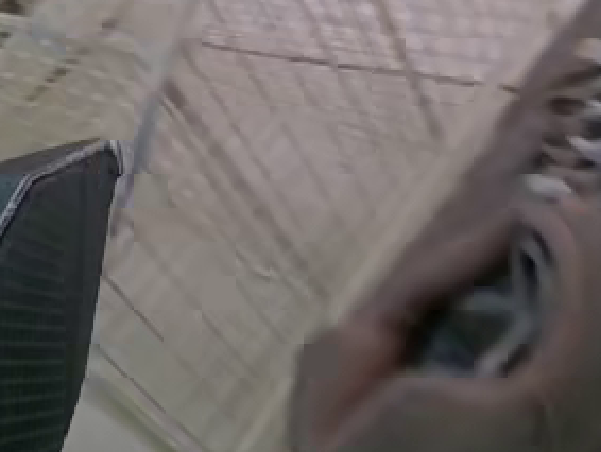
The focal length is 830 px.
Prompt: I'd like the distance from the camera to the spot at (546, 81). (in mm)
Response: approx. 244 mm

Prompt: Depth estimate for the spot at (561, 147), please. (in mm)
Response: approx. 215 mm

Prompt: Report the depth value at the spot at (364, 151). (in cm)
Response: approx. 34.4 cm

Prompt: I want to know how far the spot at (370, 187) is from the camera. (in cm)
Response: approx. 33.2 cm

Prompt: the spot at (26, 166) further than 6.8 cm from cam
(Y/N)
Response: Y

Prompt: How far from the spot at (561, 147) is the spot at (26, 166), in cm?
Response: approx. 16.2 cm

